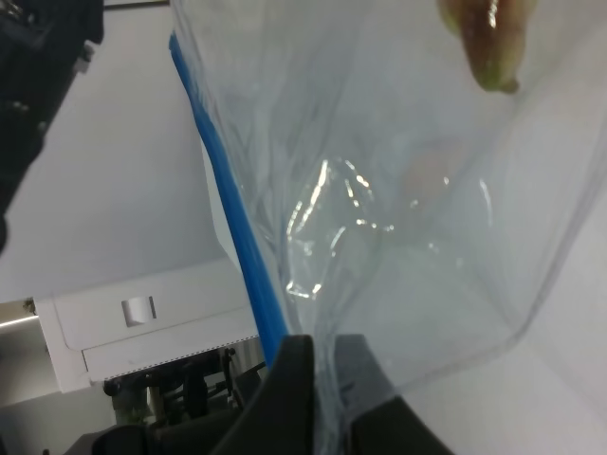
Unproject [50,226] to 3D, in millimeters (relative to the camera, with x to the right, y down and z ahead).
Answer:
(-366, -8, 842)

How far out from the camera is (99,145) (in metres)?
0.77

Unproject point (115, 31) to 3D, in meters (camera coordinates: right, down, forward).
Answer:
(-0.214, -0.229, 0.663)

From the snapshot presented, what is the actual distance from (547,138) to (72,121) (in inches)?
25.61

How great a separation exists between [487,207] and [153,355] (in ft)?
4.10

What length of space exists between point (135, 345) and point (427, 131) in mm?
1211

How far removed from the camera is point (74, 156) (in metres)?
0.77

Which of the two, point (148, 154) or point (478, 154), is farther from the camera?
point (148, 154)

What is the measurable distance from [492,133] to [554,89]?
3.4cm

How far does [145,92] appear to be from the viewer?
2.389ft

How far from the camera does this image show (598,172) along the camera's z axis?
194 millimetres

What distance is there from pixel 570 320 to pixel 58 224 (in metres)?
0.78

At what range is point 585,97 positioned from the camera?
0.20 m

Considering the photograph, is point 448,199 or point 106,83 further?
point 106,83

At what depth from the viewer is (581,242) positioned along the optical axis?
0.20m

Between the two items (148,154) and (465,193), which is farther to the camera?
(148,154)

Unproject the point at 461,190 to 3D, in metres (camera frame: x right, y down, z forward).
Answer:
(0.072, -0.019, 0.260)

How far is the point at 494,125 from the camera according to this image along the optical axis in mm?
239

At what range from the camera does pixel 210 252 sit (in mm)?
989

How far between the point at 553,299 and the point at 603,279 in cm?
2.4

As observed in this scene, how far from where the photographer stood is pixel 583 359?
8.30 inches
